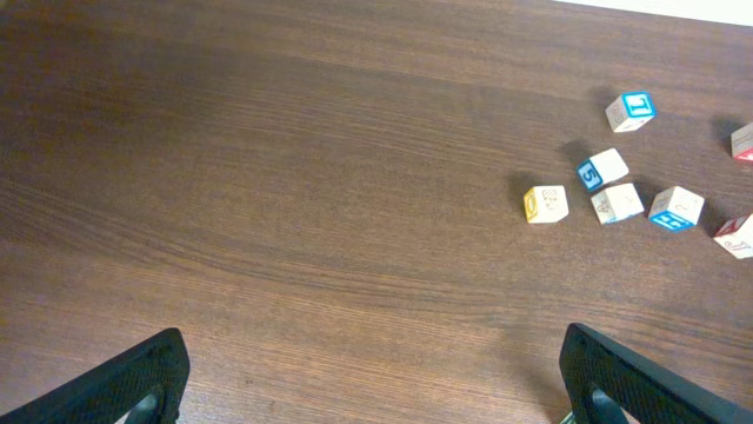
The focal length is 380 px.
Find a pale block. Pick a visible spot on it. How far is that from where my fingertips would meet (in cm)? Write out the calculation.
Where the fingertips would meet: at (373, 348), depth ~ 9.5 cm
Pale block: at (545, 203), depth ~ 37.7 cm
Ahead = object depth - fingertip depth = 37.7 - 9.5 = 28.2 cm
Right of the fingertips ~ 16.7 cm
Down from the fingertips ~ -4.4 cm
Total distance = sqrt(ahead**2 + right**2 + down**2) = sqrt(28.2**2 + 16.7**2 + (-4.4)**2) = 33.1 cm
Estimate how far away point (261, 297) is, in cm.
37.9
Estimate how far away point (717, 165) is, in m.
0.423
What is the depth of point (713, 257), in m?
0.391
